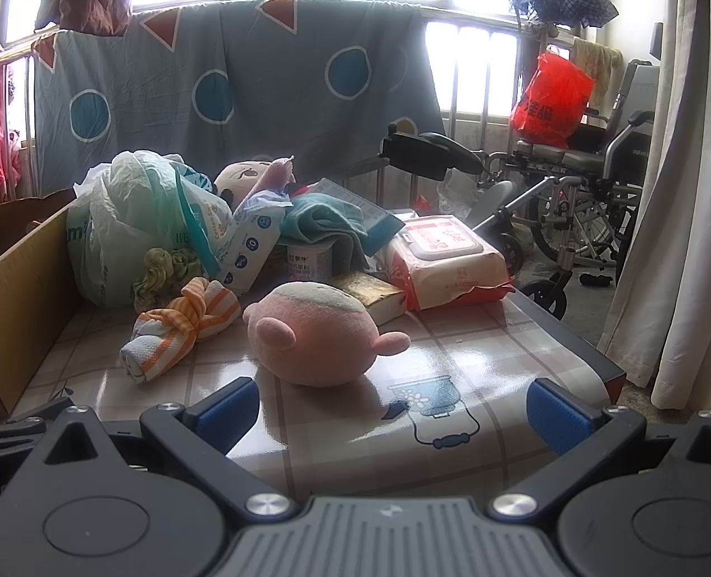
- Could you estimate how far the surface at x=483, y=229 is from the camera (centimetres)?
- 104.1cm
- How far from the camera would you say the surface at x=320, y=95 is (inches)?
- 59.7in
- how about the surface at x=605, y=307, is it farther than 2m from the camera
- no
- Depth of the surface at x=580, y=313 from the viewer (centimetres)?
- 126.1cm
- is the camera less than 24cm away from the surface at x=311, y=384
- no
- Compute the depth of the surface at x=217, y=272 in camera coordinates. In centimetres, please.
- 44.6cm
